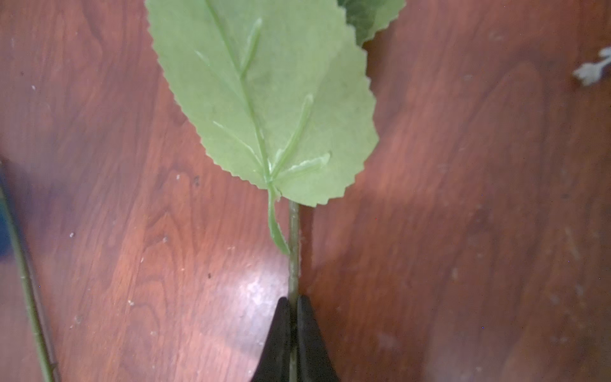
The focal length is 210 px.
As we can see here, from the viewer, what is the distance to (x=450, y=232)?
0.085m

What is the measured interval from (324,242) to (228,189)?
0.053 metres

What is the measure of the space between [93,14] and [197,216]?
0.143 metres

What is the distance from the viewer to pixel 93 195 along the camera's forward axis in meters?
0.134

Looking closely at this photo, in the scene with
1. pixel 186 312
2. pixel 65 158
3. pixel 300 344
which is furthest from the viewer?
pixel 65 158

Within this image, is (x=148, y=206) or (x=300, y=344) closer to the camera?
(x=300, y=344)

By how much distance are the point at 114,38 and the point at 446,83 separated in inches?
7.22

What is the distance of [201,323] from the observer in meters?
0.112

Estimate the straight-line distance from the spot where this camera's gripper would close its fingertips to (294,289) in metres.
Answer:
0.008

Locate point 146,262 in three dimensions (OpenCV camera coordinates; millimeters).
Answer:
(-83, 41, 122)

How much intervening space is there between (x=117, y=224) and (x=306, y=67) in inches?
5.41

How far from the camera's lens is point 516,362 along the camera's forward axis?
7.8 cm

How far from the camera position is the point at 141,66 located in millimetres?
126

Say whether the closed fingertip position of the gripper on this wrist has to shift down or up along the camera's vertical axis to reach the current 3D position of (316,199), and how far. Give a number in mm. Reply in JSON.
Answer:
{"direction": "up", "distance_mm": 46}

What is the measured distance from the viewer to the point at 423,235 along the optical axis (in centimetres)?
8.7

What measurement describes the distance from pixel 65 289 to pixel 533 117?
0.842 ft

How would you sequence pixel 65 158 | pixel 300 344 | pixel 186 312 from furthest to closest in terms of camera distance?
1. pixel 65 158
2. pixel 186 312
3. pixel 300 344

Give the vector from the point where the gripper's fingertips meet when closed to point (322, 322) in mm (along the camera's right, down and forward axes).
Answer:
(14, 6, 2)

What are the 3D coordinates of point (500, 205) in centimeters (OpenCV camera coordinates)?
(7.8, 0.7, 8.1)

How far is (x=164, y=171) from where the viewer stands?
12.0 centimetres

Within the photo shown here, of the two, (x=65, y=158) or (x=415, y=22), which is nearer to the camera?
(x=415, y=22)

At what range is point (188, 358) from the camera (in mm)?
114

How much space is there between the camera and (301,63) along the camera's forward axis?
6.5cm

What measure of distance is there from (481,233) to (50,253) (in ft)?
0.795

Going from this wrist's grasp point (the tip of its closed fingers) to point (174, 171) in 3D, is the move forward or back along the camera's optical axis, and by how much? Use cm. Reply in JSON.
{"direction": "forward", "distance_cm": 2.4}

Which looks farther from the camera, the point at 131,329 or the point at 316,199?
the point at 131,329

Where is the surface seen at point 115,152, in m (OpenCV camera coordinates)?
(-0.107, -0.019, 0.130)
